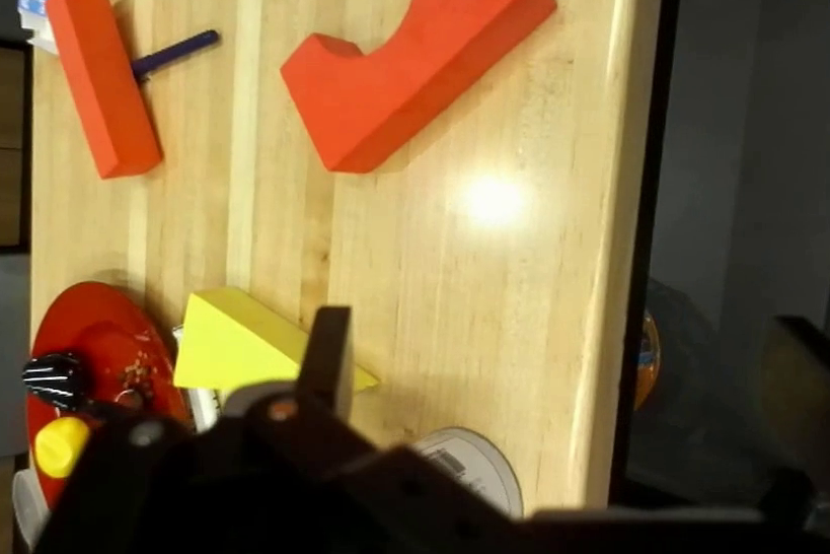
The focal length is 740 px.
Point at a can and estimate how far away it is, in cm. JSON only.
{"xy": [477, 464], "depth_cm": 40.1}
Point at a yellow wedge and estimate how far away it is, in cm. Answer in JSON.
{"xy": [234, 349], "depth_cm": 48.9}
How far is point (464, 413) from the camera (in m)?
0.423
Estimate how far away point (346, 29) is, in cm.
45.7
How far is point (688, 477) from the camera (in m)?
1.394
